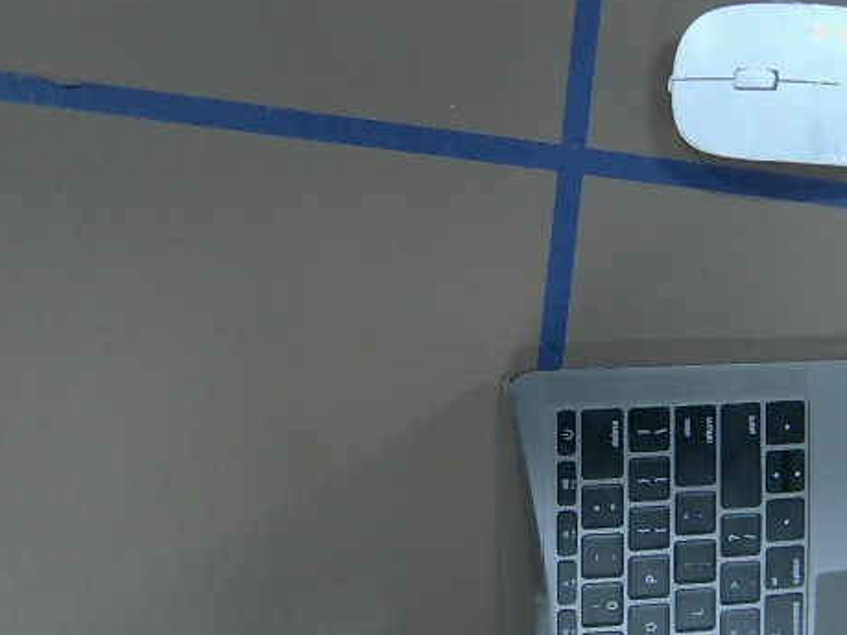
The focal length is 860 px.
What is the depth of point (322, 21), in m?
0.305
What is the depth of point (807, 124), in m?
0.318
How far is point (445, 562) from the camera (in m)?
0.326
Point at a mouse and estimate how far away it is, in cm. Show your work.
Pixel: (811, 83)
Edge pixels: (804, 163), (815, 5)
Size in the image = sqrt((815 - 804)^2 + (163 - 5)^2) = 158 px
Actual size ≈ 5.8 cm
Distance from the camera = focal length * actual size / size in the image = 860 * 5.8 / 158 = 31.6 cm
